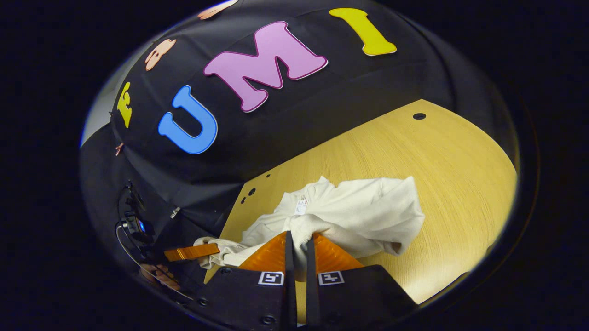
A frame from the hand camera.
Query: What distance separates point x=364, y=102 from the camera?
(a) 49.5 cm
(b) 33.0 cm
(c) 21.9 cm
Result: a
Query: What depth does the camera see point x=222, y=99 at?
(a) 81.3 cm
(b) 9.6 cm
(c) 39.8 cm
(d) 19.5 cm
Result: c
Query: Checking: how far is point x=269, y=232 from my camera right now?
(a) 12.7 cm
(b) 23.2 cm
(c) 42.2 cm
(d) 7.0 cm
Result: c
